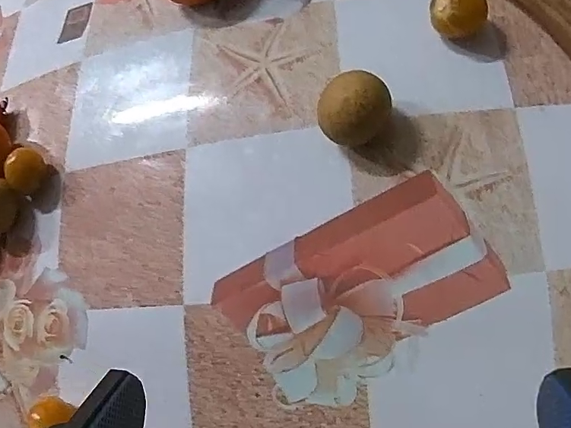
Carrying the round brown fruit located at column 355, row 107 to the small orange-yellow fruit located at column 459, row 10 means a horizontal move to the right in the frame.
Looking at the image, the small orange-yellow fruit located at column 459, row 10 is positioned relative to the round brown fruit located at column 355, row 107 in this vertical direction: up.
